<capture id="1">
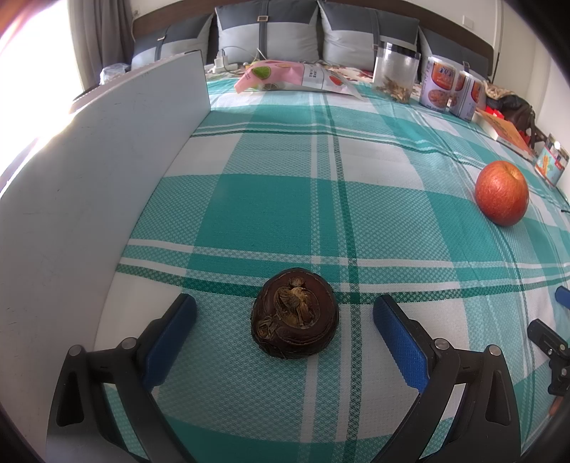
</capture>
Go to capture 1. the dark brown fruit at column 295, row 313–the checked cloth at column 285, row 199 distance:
0.088 metres
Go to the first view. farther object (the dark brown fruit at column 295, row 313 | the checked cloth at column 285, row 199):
The checked cloth
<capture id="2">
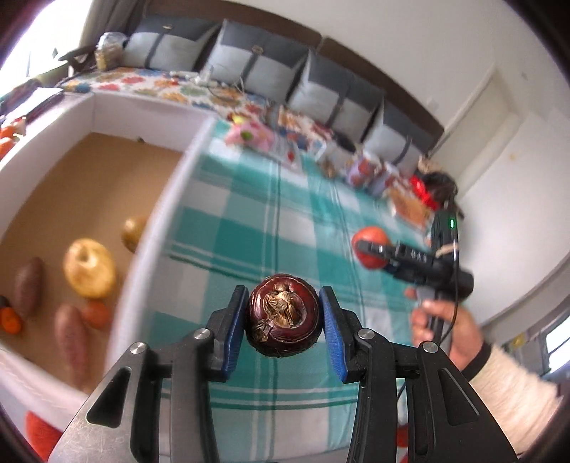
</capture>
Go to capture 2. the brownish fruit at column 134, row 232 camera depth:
0.215 metres
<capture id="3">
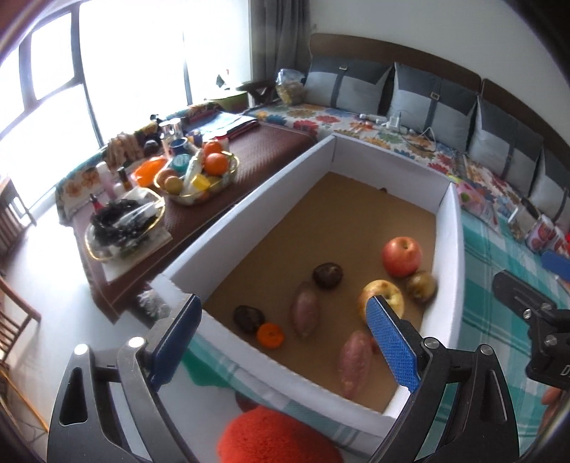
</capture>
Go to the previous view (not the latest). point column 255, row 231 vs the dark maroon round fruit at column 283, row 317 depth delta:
0.259 metres
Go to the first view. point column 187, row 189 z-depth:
0.163 metres
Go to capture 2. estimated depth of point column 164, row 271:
0.247 metres
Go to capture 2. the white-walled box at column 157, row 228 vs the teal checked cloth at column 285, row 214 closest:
The white-walled box
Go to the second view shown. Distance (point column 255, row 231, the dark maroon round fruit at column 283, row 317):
0.267 metres
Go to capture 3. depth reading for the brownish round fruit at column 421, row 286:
0.261 metres
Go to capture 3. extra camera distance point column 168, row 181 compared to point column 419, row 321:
0.226 metres
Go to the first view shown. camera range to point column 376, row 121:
0.242 metres
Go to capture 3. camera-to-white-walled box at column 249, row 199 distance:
0.294 metres
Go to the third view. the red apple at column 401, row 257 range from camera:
0.284 metres
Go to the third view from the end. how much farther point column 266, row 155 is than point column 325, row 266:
0.065 metres
